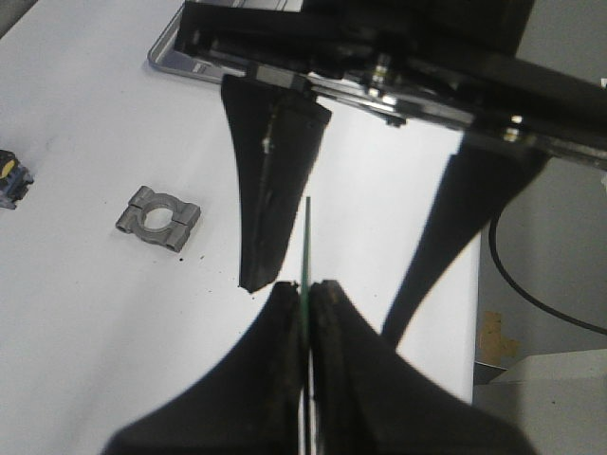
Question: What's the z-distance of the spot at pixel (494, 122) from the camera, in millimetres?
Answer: 122

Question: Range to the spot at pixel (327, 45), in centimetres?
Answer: 14.8

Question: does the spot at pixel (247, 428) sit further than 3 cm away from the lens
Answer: yes

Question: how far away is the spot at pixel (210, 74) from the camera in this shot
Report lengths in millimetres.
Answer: 451

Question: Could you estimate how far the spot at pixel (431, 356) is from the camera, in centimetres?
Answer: 31.0

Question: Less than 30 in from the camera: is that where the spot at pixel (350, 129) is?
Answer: yes

